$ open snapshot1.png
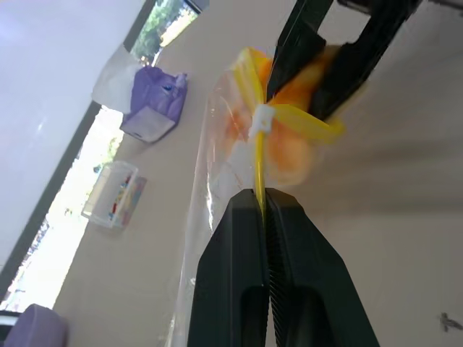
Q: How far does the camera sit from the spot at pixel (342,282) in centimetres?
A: About 6.2 centimeters.
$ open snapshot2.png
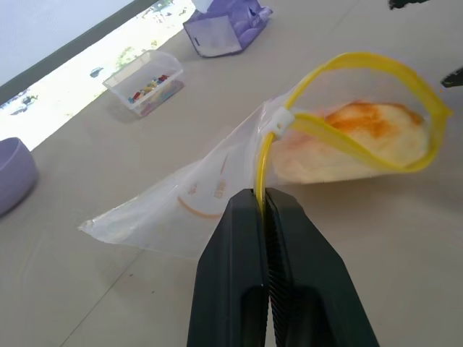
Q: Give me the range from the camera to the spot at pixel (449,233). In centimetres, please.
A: Close to 15.4 centimeters.
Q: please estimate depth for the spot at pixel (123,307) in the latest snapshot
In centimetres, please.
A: The camera is 20.5 centimeters from the spot at pixel (123,307) in the latest snapshot.
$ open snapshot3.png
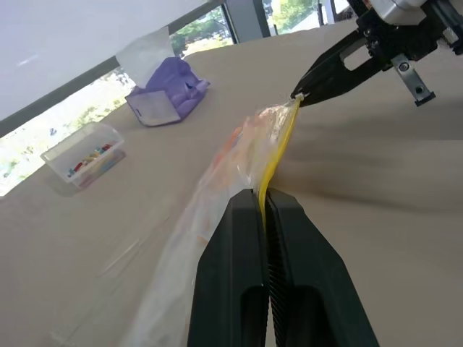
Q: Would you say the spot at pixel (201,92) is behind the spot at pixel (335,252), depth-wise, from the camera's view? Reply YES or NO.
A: YES.
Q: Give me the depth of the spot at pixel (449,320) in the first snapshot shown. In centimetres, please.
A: Depth: 12.4 centimeters.
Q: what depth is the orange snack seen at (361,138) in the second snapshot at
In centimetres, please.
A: Maybe 17.3 centimeters.
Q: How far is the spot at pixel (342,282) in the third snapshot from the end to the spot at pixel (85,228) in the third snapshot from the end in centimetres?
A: Roughly 57.3 centimeters.
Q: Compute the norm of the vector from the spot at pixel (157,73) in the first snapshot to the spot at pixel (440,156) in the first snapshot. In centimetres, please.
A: About 38.5 centimeters, straight-line.
